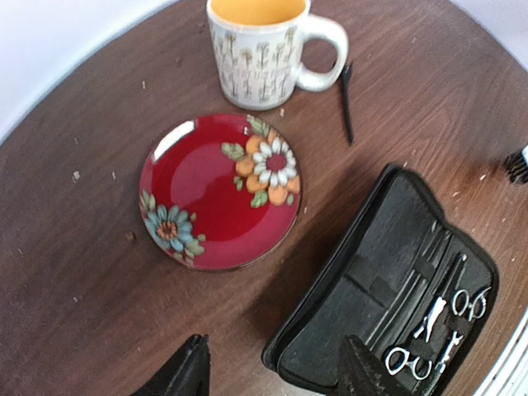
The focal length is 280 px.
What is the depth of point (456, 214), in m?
0.28
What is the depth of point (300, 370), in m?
0.21
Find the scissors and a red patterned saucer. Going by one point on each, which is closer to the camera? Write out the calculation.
Scissors: pixel (421, 374), depth ≈ 22.3 cm
Red patterned saucer: pixel (220, 185), depth ≈ 26.7 cm
Depths: 22.3 < 26.7
Closer to the camera: scissors
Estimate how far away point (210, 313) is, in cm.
24.4
